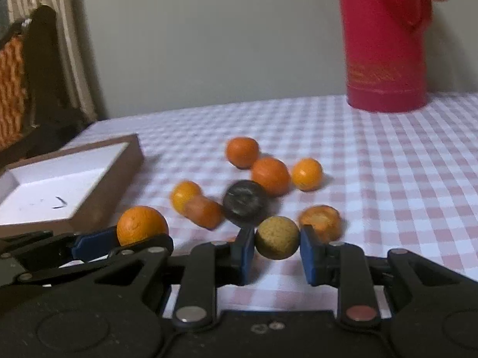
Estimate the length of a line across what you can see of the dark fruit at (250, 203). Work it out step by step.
Real size: about 4.1 cm
Endpoints: (222, 203), (268, 203)
Size in pixels = 268 - 222 = 46 px
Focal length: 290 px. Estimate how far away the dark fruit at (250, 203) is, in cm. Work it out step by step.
Depth = focal length * real size / size in pixels = 290 * 4.1 / 46 = 25.8 cm
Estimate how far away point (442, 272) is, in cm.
7.2
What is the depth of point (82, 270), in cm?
10.7
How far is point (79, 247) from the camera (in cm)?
15.3
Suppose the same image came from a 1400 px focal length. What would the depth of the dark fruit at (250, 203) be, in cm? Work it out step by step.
Depth = focal length * real size / size in pixels = 1400 * 4.1 / 46 = 124.8 cm
